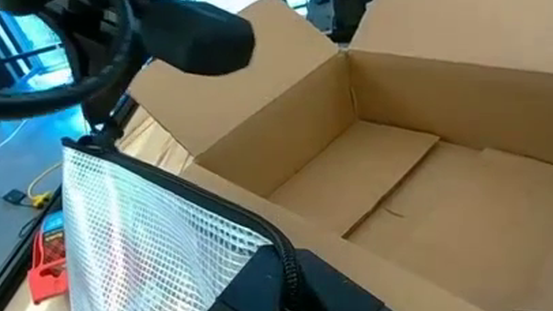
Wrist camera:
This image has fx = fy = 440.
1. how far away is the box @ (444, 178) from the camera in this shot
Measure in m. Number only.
0.411
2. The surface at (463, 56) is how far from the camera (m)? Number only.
0.393
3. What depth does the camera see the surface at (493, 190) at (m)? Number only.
0.384
